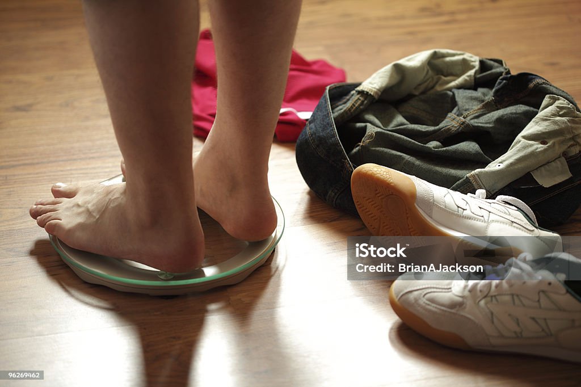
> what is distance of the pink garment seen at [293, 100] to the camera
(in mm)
1473 mm
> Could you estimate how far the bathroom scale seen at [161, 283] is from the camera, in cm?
104.8 cm
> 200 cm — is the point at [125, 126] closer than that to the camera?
Yes
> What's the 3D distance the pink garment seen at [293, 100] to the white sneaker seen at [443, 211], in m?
0.483 m
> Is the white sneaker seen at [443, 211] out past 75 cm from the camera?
Yes
